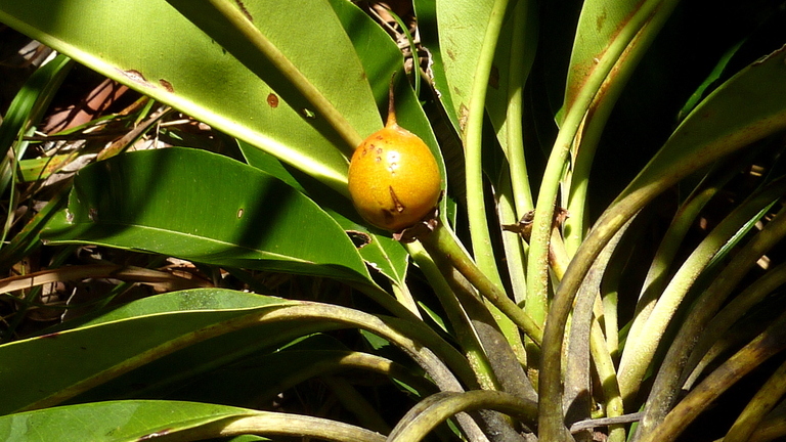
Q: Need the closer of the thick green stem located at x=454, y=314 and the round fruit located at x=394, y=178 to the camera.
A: round fruit
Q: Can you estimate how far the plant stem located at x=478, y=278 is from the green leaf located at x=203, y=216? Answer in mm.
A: 125
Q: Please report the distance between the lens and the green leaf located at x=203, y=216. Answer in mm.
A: 462
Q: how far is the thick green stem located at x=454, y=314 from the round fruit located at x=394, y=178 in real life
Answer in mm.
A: 90
